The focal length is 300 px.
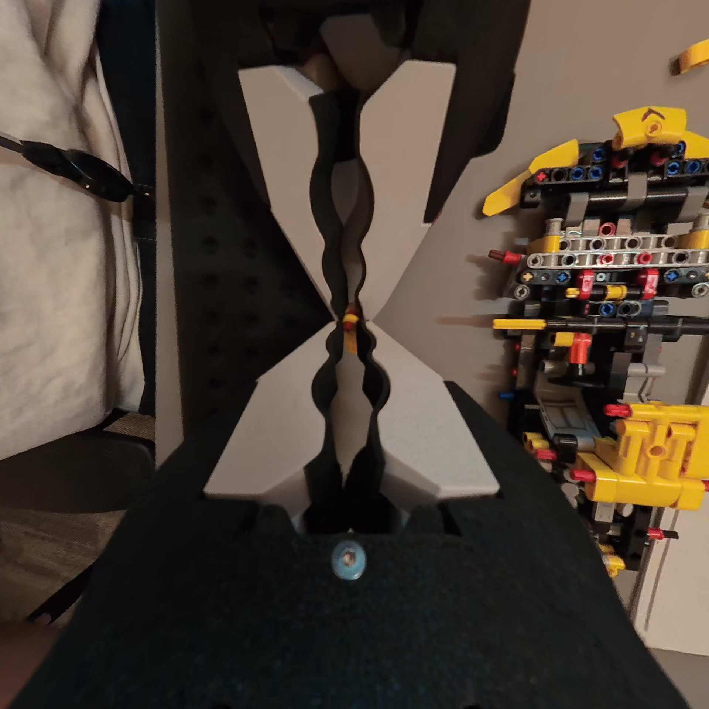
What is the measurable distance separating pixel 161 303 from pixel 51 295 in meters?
0.068

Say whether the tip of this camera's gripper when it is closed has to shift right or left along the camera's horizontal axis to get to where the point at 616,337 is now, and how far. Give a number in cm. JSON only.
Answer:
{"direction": "right", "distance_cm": 12.8}

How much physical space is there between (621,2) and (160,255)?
29.2 centimetres

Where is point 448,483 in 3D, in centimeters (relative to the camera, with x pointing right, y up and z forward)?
(2.1, -2.8, 6.5)

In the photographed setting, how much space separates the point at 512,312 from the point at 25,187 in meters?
0.296

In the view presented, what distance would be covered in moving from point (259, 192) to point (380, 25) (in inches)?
2.43

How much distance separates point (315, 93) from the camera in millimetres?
94

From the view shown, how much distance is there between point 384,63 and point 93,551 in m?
1.854

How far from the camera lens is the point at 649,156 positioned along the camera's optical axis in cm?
13.8

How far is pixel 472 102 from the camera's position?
0.079 m

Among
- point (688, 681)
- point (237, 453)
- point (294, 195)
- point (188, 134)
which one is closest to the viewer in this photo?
point (237, 453)

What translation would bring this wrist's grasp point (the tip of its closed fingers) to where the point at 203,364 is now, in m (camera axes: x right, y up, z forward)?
(-0.096, -0.021, 0.038)

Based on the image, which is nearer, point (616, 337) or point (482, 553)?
point (482, 553)

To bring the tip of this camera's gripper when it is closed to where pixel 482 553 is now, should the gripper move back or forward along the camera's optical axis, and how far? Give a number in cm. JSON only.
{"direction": "back", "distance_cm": 10.2}

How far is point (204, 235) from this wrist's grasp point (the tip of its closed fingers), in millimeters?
104

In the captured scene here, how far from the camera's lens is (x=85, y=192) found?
19.6cm

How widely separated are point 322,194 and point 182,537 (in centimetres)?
11.6

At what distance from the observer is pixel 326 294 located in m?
0.135

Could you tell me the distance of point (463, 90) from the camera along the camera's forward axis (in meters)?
0.078

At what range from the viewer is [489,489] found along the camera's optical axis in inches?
2.53

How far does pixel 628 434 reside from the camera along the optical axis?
0.124m

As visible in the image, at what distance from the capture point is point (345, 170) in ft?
0.589

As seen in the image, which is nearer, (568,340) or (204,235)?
(568,340)

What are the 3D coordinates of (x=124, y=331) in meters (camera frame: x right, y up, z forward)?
(-0.206, 0.021, 0.266)

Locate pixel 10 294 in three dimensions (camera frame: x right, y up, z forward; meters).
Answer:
(-0.211, 0.037, 0.182)

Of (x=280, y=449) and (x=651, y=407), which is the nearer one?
(x=280, y=449)

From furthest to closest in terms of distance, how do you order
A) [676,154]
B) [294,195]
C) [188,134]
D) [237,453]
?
[188,134]
[676,154]
[294,195]
[237,453]
